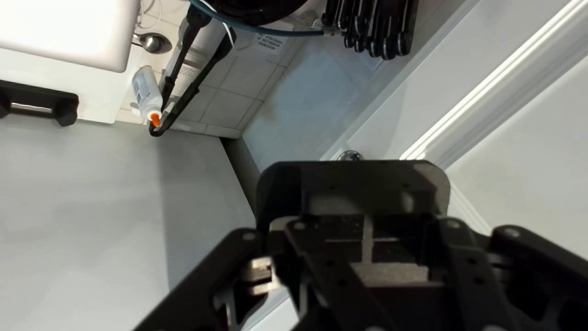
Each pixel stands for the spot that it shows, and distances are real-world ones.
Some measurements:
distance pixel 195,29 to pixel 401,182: 53 cm.
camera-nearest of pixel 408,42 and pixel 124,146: Pixel 408,42.
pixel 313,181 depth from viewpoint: 14 cm.
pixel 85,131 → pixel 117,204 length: 17 cm.
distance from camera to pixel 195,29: 56 cm.
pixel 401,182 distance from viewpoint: 14 cm.
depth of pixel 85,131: 66 cm.
